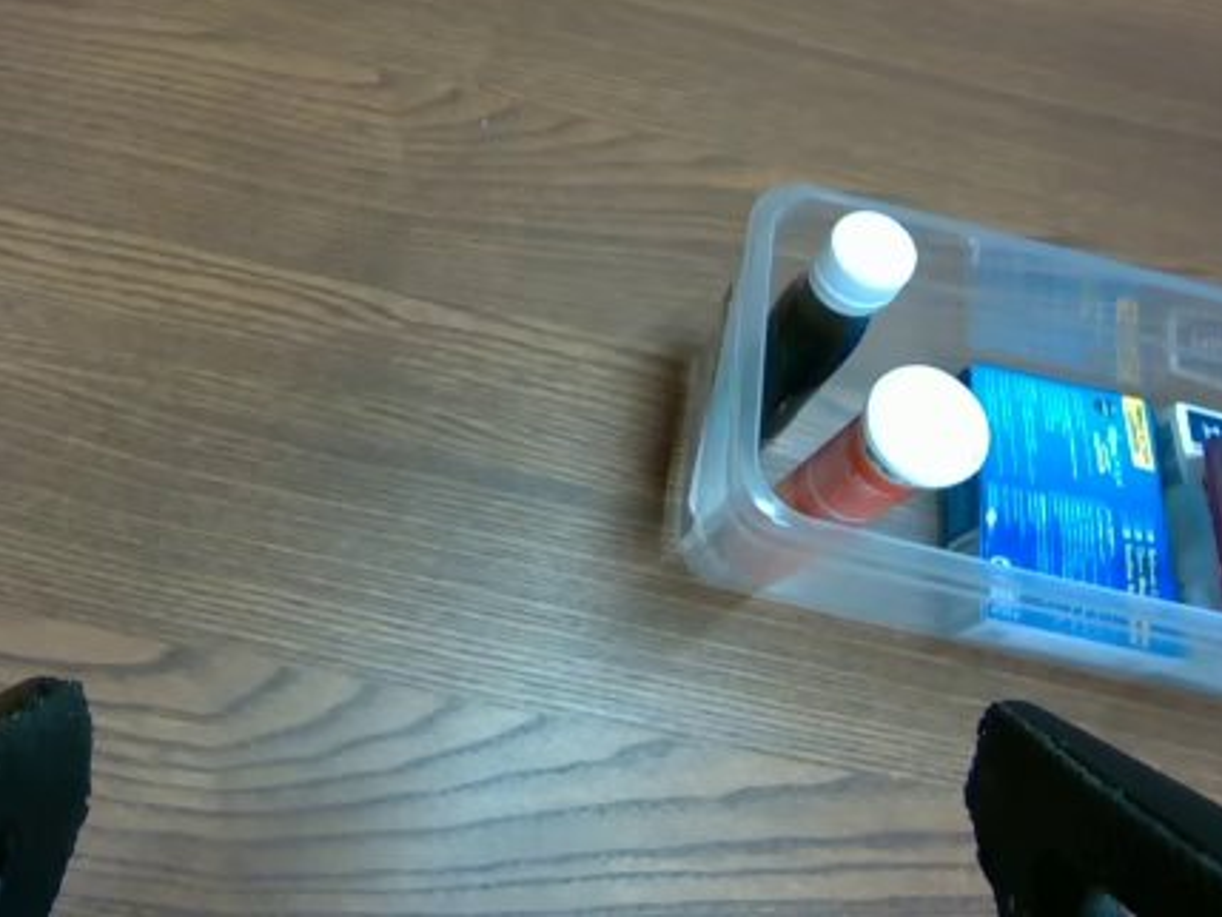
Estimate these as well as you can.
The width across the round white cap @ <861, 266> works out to 2.6 cm.
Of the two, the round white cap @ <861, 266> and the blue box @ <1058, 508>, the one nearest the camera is the round white cap.
